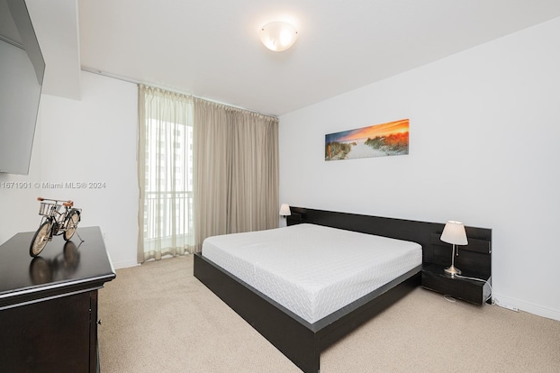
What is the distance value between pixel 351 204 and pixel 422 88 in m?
1.82

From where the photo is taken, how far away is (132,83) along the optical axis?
136 inches

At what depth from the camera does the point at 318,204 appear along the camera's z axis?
432 centimetres

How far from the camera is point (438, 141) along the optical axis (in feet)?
9.50

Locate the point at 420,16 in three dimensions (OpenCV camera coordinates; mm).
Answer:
(1238, -1502, 2132)

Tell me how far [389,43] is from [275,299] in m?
2.74

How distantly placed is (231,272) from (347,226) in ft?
6.60

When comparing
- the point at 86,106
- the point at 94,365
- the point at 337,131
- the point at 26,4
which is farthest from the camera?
the point at 337,131

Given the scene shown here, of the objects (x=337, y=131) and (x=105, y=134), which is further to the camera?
(x=337, y=131)

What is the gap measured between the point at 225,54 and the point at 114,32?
1071 millimetres

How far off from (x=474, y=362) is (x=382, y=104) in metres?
2.92

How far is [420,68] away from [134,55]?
345 cm

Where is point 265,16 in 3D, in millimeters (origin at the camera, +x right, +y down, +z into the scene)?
(-133, -1497, 2113)

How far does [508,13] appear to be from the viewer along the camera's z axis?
211 cm

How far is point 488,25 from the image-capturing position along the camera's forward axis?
7.44ft

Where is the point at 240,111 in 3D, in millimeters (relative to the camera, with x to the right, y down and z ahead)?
(-753, -1437, 4582)

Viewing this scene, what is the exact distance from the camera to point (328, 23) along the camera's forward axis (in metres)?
2.22

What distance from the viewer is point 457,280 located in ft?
7.78

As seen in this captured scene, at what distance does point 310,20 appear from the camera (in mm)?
2165

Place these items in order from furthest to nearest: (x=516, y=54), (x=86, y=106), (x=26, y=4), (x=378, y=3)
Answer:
(x=86, y=106)
(x=516, y=54)
(x=378, y=3)
(x=26, y=4)

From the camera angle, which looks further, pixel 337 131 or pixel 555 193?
pixel 337 131

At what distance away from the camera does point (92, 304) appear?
106 cm

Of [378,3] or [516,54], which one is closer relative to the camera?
[378,3]
